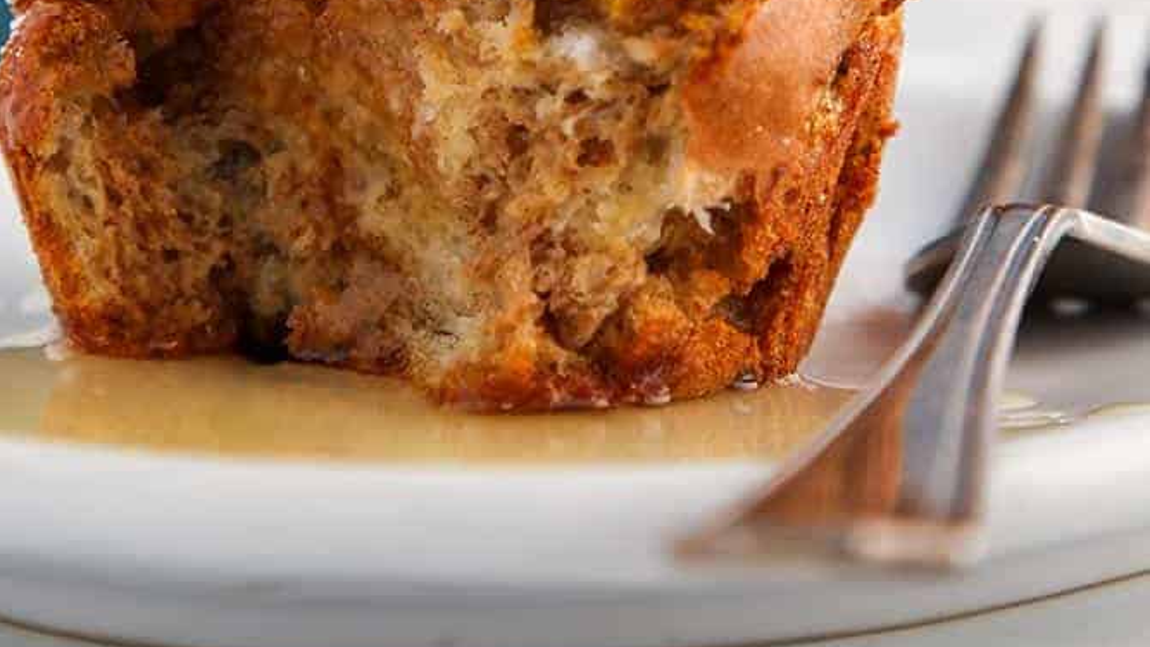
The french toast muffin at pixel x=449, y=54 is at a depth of 316 millimetres.
